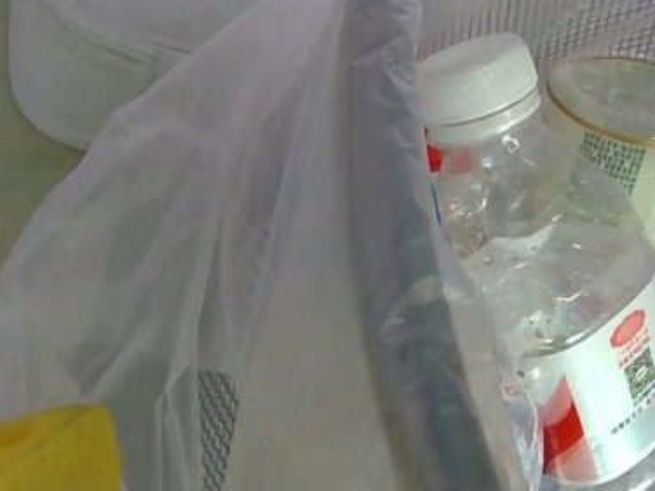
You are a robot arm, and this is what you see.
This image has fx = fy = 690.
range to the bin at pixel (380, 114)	3 in
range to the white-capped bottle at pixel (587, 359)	7 in
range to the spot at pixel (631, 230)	7 in
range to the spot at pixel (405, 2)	3 in
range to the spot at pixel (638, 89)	8 in
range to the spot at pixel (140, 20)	11 in
